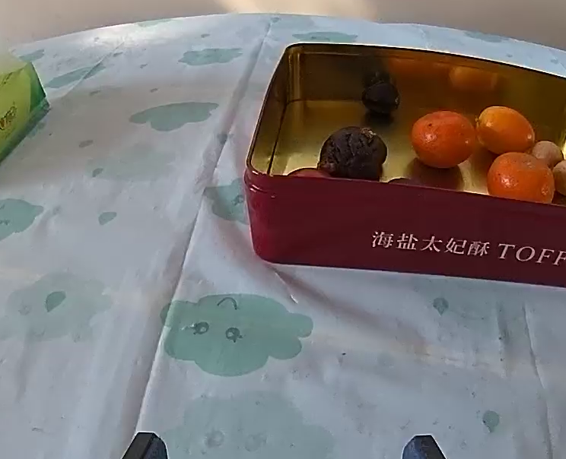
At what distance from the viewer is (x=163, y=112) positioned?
0.362 metres

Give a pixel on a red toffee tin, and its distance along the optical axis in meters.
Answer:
(462,250), 0.210 meters

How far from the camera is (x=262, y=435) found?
165 millimetres

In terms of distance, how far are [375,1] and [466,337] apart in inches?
22.44

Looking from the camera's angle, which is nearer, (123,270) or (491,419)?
(491,419)

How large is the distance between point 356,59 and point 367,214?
19.0 centimetres

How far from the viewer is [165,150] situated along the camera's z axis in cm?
31.8

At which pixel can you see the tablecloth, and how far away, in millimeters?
(51, 337), 203 millimeters

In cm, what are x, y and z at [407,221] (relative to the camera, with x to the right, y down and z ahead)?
(5.5, -0.5, 20.6)

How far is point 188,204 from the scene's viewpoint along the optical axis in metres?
0.271

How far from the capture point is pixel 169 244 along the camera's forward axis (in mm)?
246

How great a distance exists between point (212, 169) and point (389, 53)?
0.166 meters

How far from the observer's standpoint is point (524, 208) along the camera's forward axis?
0.191 metres

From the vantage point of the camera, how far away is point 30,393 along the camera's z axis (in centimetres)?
18.1

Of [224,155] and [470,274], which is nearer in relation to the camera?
[470,274]

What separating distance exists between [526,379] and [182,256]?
0.176 m

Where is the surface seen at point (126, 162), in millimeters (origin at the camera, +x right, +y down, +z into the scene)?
(-107, -49, 311)

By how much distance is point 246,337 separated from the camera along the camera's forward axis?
20.0cm

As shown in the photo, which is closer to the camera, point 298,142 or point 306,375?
point 306,375
